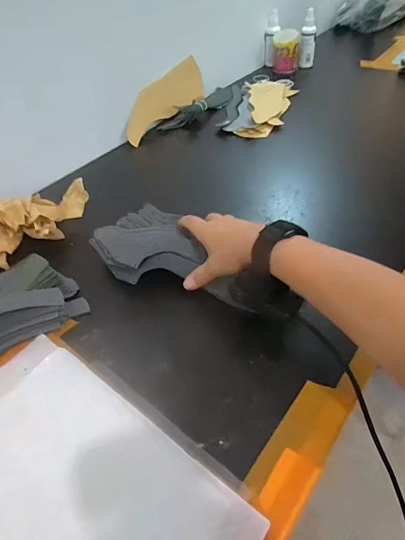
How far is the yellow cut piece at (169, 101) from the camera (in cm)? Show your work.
Edge pixels: (125, 131), (201, 74)
True size ≈ 20.5 cm
Apparent size = √((201 − 125)² + (131 − 74)²) = 95 px
Focal length ≈ 360 px
Depth = focal length × true size / apparent size = 360 × 20.5 / 95 = 77.7 cm
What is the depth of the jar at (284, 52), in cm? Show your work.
Edge pixels: (286, 28), (286, 75)
True size ≈ 12.5 cm
Apparent size = 75 − 28 = 47 px
Depth = focal length × true size / apparent size = 360 × 12.5 / 47 = 95.7 cm
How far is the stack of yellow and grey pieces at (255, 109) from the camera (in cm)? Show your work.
Edge pixels: (279, 80), (249, 139)
True size ≈ 15.1 cm
Apparent size = √((279 − 249)² + (139 − 80)²) = 66 px
Depth = focal length × true size / apparent size = 360 × 15.1 / 66 = 82.4 cm
